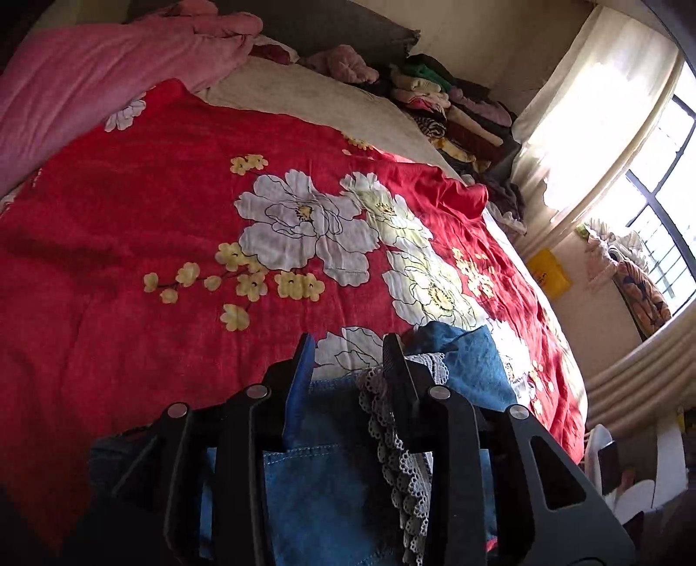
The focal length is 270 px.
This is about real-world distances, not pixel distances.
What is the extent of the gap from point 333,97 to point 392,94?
2.838ft

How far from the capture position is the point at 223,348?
0.169 meters

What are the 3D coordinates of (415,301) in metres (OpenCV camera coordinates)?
(0.074, 0.026, 0.284)

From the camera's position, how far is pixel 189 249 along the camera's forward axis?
197mm

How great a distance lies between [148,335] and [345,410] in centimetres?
14.7

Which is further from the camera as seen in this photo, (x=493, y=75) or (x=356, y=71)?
(x=493, y=75)

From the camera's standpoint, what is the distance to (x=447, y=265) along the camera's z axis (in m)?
0.370

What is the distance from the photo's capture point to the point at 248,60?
2.910ft

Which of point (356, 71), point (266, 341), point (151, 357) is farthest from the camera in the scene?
point (356, 71)

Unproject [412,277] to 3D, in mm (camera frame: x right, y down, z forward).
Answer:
(76, 0, 307)

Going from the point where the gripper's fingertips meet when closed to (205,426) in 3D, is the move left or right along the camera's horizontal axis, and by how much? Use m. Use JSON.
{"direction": "left", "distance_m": 0.044}

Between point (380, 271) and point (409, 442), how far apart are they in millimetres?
221

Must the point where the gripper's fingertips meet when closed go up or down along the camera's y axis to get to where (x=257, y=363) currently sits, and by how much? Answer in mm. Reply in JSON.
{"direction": "down", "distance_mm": 25}

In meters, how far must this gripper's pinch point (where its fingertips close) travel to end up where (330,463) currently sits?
0.082

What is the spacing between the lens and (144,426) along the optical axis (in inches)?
4.11

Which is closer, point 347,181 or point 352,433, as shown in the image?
point 352,433

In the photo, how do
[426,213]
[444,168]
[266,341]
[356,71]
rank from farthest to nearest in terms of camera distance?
[356,71] > [444,168] > [426,213] > [266,341]

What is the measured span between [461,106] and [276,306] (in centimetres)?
187.7

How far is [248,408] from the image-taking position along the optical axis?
2.78 inches

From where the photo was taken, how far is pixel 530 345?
344 mm

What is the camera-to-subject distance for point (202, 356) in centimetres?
15.8

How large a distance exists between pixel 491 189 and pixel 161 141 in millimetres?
1699

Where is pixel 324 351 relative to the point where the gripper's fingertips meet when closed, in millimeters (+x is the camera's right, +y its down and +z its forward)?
(-17, 22, 71)

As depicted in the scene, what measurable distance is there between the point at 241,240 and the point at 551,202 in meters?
1.895

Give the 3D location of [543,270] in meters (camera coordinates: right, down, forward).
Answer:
(1.251, -0.049, 1.371)

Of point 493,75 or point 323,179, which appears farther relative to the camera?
point 493,75

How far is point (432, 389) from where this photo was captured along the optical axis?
0.077 meters
